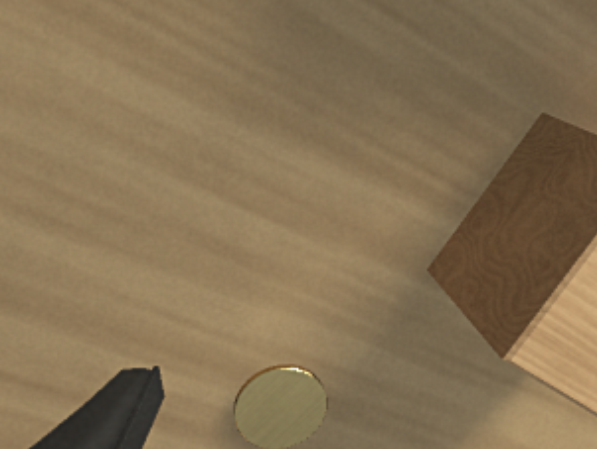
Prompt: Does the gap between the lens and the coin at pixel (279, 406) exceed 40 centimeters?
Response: No.

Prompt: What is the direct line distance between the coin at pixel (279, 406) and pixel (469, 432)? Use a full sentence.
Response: The actual distance between the coin at pixel (279, 406) and pixel (469, 432) is close to 5.2 centimeters.

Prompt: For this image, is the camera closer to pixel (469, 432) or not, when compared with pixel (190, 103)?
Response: No.

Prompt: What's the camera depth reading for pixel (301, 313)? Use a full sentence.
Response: The camera sees pixel (301, 313) at a depth of 17.3 centimeters.

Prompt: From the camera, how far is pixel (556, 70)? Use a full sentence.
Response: Judging by eye, pixel (556, 70) is 16.4 centimeters from the camera.

